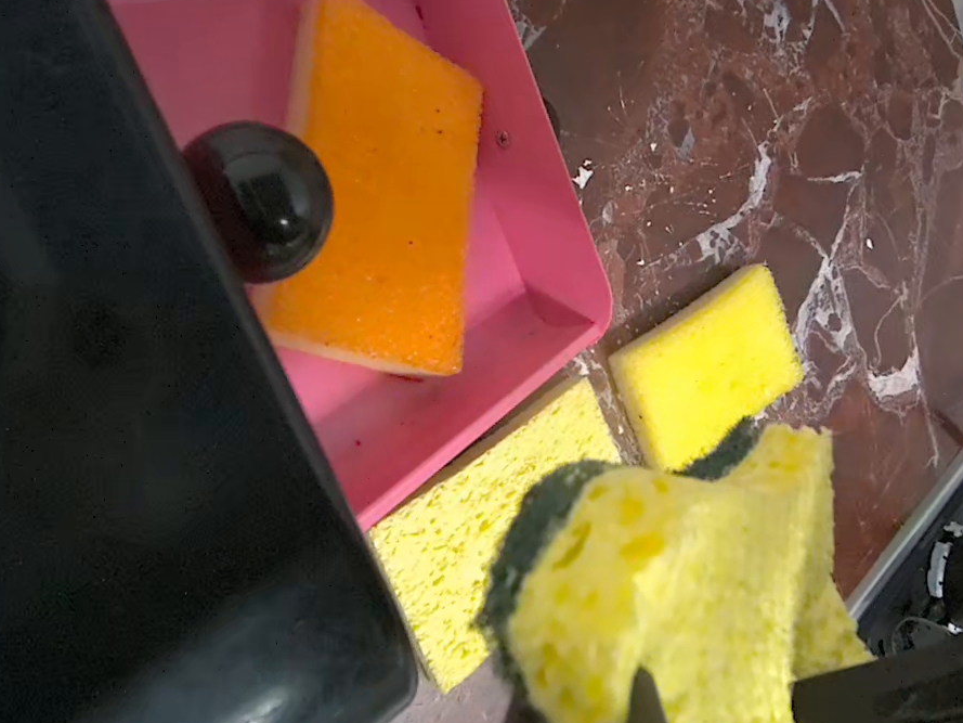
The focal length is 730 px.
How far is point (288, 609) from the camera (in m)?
0.116
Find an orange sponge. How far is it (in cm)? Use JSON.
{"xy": [381, 103], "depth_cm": 25.6}
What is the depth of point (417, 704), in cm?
31.4
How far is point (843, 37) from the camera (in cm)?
50.9
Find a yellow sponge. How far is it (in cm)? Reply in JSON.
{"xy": [714, 365], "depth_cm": 39.8}
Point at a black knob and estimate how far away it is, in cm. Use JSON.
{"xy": [259, 176], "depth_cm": 13.8}
